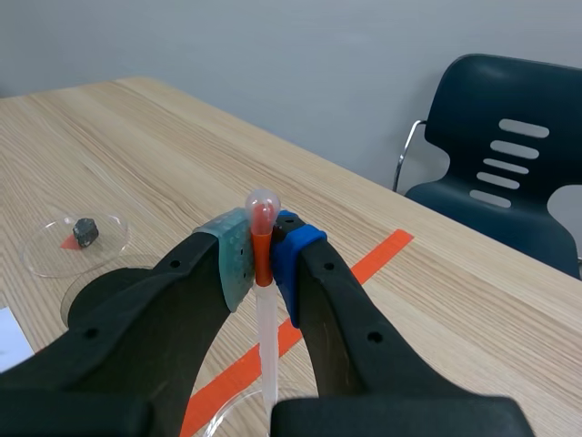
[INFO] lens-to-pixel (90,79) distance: 100.5 cm
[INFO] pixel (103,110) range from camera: 60.5 cm
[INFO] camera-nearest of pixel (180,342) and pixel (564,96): Pixel (180,342)
